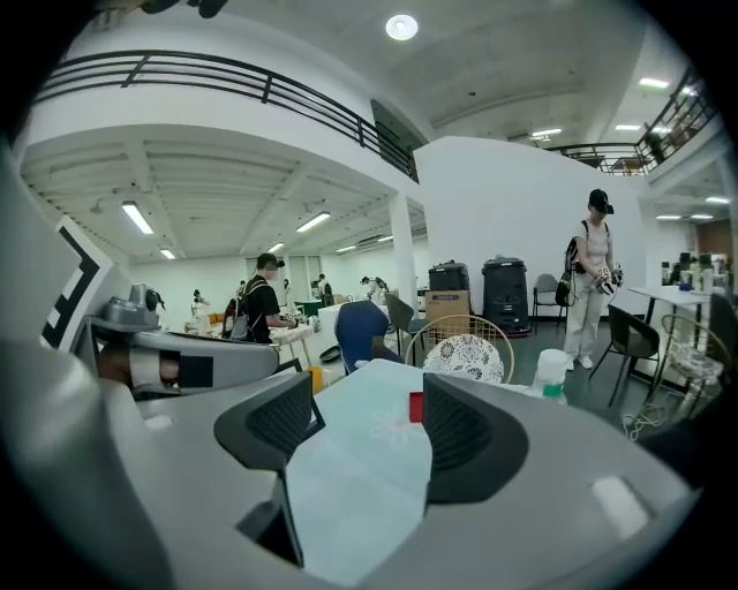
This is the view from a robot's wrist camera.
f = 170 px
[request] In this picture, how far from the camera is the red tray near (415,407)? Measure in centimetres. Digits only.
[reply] 41.5
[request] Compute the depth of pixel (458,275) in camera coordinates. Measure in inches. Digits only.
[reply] 92.1
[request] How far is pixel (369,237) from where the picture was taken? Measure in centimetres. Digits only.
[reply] 553.3
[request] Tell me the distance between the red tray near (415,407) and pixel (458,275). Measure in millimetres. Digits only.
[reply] 2318
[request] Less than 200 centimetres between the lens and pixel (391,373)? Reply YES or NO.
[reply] YES
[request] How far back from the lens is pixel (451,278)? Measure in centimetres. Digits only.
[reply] 239.3
